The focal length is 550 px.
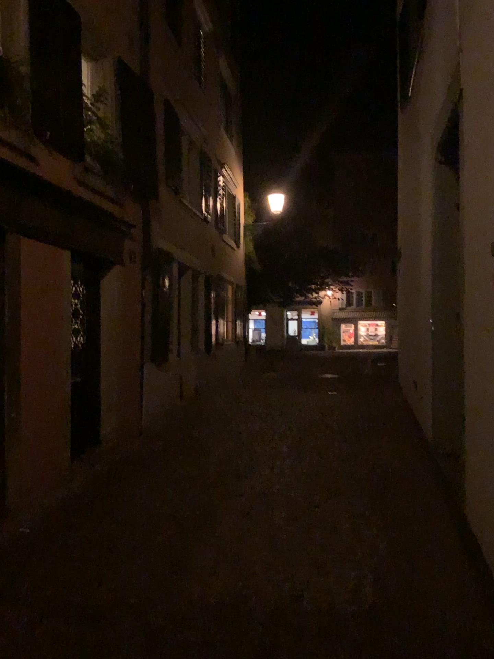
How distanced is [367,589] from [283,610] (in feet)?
1.68

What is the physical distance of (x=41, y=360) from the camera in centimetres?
447

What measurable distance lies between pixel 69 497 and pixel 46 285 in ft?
5.73

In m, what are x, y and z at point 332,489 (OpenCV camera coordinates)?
(0.73, 1.42, 4.67)

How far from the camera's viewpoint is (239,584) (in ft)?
10.4

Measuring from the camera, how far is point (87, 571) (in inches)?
131

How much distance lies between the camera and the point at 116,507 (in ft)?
14.3

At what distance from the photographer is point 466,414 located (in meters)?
3.51

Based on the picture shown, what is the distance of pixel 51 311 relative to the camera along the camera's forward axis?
4633 millimetres

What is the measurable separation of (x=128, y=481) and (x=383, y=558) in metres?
2.47

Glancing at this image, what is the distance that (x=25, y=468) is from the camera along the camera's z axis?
4.23 m

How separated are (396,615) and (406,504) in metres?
1.54

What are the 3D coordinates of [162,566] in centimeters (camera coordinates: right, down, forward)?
(-52, 151, 340)

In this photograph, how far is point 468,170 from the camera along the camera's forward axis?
11.3ft

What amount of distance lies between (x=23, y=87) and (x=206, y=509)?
340 cm

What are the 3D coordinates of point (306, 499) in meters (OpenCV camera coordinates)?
(0.49, 1.44, 4.47)

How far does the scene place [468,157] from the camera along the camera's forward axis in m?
3.44
